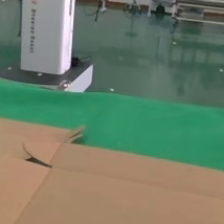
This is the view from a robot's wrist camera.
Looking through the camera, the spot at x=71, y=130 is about 0.65 m away.
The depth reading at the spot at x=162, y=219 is 0.38 m.
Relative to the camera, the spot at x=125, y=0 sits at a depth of 6.80 m.
